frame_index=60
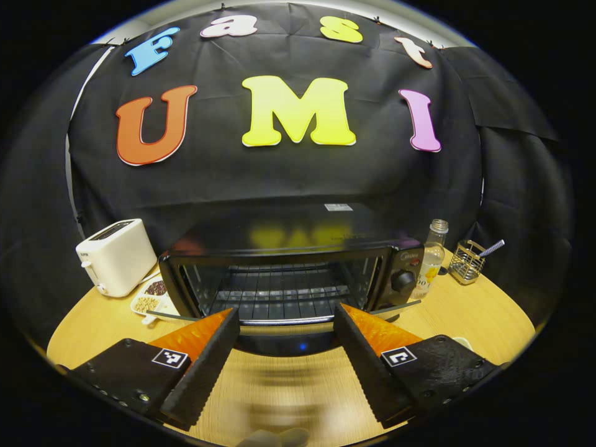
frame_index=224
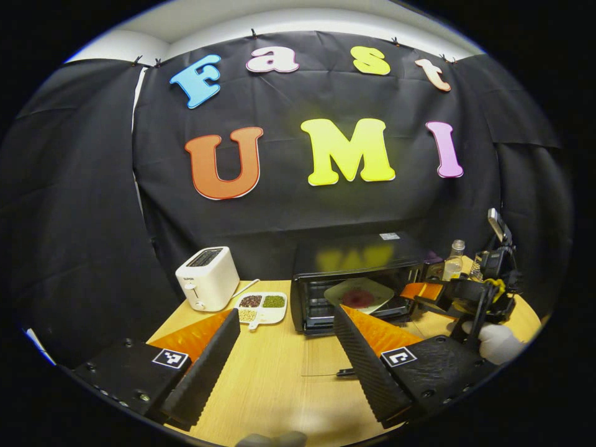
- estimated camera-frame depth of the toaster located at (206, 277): 43.1cm.
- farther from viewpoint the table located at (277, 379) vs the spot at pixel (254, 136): The spot at pixel (254, 136).
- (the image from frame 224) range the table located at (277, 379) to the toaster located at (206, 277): 31.1cm.
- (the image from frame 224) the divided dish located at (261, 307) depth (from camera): 48.2cm.
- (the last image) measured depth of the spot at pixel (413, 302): 35.8cm.
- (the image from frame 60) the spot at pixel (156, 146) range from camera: 41.5cm.
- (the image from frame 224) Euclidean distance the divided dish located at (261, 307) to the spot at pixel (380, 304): 30.4cm.
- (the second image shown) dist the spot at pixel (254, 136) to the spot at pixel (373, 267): 59.7cm.
